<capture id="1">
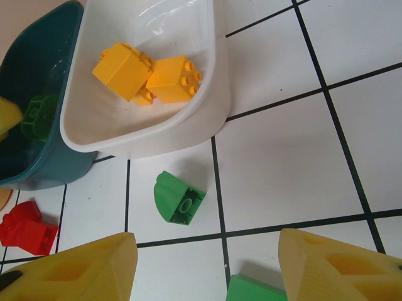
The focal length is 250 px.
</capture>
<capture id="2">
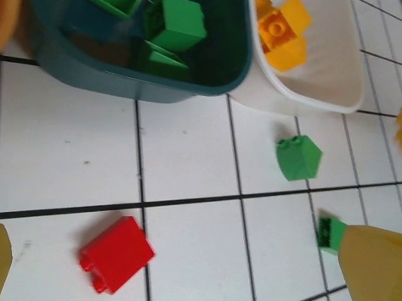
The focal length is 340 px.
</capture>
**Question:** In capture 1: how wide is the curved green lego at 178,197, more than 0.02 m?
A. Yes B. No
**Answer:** A

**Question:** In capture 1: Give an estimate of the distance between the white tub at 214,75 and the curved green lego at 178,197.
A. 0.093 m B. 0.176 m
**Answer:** A

